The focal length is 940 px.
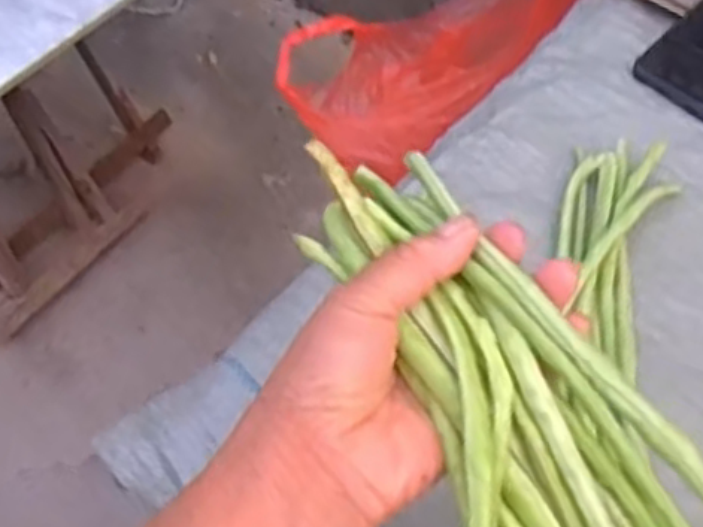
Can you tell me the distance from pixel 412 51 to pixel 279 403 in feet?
2.224

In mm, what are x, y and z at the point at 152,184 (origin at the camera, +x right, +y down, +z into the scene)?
(-326, -130, 1528)

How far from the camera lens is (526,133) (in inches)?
24.51

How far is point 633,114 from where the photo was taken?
2.117 ft

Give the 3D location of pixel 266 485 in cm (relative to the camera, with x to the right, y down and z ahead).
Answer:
(-2.9, 7.3, 32.1)

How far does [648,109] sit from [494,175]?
0.431 feet

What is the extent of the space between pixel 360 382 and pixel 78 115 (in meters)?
1.364

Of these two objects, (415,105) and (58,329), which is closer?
(415,105)

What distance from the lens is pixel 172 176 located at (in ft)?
5.079

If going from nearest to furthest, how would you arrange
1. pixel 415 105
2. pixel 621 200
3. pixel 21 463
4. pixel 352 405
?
1. pixel 352 405
2. pixel 621 200
3. pixel 415 105
4. pixel 21 463

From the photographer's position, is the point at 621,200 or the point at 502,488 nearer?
the point at 502,488

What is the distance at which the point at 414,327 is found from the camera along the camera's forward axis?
36.5 cm

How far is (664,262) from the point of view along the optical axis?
0.571m

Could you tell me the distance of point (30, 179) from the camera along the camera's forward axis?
60.49 inches

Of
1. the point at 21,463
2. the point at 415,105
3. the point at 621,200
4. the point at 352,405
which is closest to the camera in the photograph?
the point at 352,405

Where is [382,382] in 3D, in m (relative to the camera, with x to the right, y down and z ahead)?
(0.011, 0.042, 0.348)

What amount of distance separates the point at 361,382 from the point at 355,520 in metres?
0.046

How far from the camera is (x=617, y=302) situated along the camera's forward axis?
539mm

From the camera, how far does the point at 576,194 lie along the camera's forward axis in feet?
1.925

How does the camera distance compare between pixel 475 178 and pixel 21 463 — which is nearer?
pixel 475 178

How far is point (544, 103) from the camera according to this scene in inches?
25.26

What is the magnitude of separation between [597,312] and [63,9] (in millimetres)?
712

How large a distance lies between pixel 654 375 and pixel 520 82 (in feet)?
0.767
